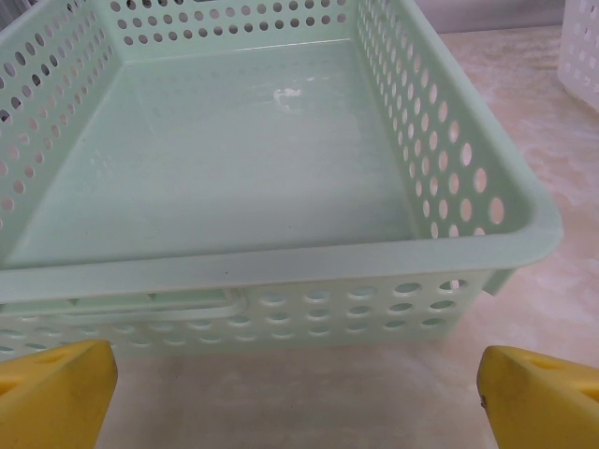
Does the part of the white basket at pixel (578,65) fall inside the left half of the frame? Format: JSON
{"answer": "no"}
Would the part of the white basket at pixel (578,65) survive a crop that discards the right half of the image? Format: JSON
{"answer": "no"}
